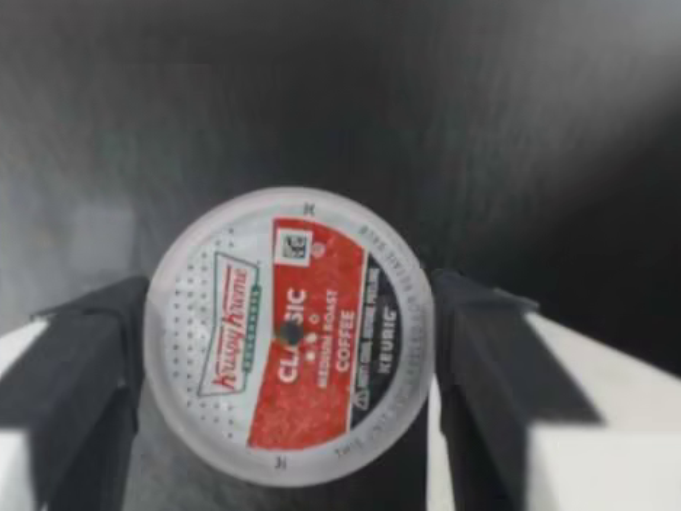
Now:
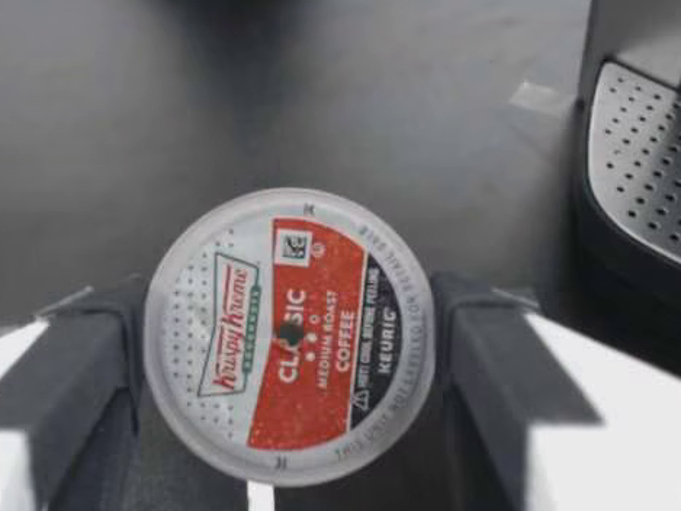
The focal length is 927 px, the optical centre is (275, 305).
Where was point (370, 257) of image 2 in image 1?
moved
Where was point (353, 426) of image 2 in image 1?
moved
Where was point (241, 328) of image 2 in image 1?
moved
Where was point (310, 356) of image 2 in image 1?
moved
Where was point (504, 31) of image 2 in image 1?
out of view
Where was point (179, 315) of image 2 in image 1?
moved
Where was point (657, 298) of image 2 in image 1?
out of view
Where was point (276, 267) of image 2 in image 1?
moved
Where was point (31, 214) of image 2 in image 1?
[149, 23]
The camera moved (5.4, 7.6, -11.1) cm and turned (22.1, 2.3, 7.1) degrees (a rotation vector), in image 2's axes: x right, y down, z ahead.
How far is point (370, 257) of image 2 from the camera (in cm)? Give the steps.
Match in image 1: it moved, so can't triangulate
Depth by eye: about 11.7 cm
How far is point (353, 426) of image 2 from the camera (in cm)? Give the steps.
Match in image 1: it moved, so can't triangulate
Depth by eye: about 11.7 cm
